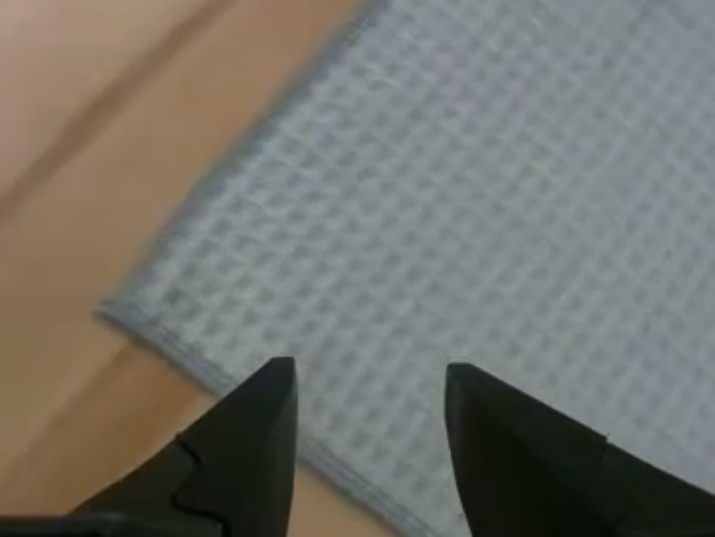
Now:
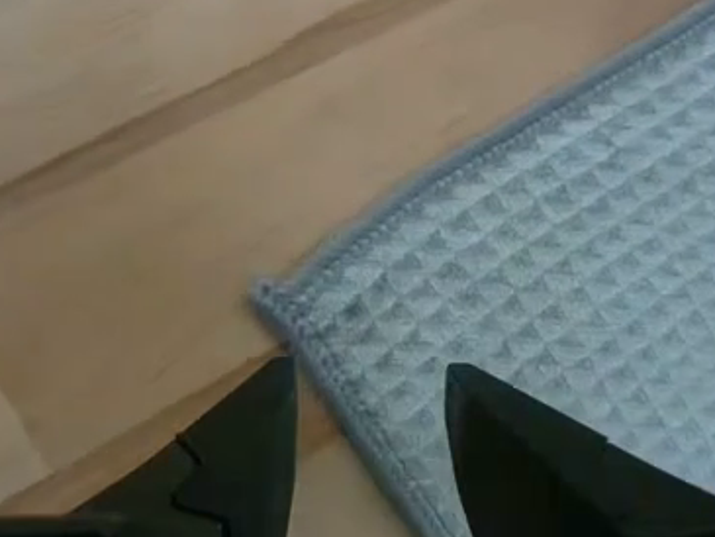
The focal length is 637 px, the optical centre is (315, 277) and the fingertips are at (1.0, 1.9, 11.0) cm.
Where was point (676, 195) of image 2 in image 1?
[409, 126]
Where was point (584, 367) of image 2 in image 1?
[376, 281]
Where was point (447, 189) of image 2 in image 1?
[219, 184]
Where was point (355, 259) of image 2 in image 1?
[163, 258]
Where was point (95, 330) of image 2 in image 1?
out of view
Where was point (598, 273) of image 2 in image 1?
[365, 204]
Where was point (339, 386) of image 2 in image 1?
[183, 354]
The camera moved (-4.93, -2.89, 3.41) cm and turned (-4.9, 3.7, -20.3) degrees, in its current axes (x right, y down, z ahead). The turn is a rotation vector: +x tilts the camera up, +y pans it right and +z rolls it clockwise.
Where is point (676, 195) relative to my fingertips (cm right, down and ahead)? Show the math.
Match in image 1: (409, 126)
Lens distortion: small
With the camera's turn undone = (409, 126) rotated by (4.9, -3.7, 20.3) degrees = (426, 106)
Shift in x = 426 − 676 = -250 px
Pixels from centre = 426 − 315 = 111 px
Depth = (focal length × move right − pixels from centre × move ahead) / shift = (637 × (-4.93) − 111 × 3.41) / (-250) = (-3140.41 − 378.51) / (-250) = -3518.92 / (-250) = 14.1 cm
Right of the camera = (x − centre x) × depth / focal length = (676 − 315) × 14.1 / 637 = 8.0 cm
Down from the camera = (y − centre y) × depth / focal length = (195 − 277) × 14.1 / 637 = -1.8 cm
From the fingertips = (right, down, depth) − fingertips = (8.0, -1.8, 14.1) − (1.0, 1.9, 11.0) = (7.0, -3.7, 3.1) cm
Would closing now pinch that exact spot? no
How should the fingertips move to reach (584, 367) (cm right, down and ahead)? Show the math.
Match in image 1: (376, 281)
Lens distortion: small
With the camera's turn undone = (376, 281) rotated by (4.9, -3.7, 20.3) degrees = (340, 241)
Shift in x = 340 − 584 = -244 px
Pixels from centre = 340 − 315 = 25 px
Depth = (focal length × move right − pixels from centre × move ahead) / shift = (637 × (-4.93) − 25 × 3.41) / (-244) = (-3140.41 − 85.25) / (-244) = -3225.66 / (-244) = 13.2 cm
Right of the camera = (x − centre x) × depth / focal length = (584 − 315) × 13.2 / 637 = 5.6 cm
Down from the camera = (y − centre y) × depth / focal length = (367 − 277) × 13.2 / 637 = 1.9 cm
From the fingertips = (right, down, depth) − fingertips = (5.6, 1.9, 13.2) − (1.0, 1.9, 11.0) = (4.6, 0.0, 2.2) cm
Would closing now pinch that exact spot? no
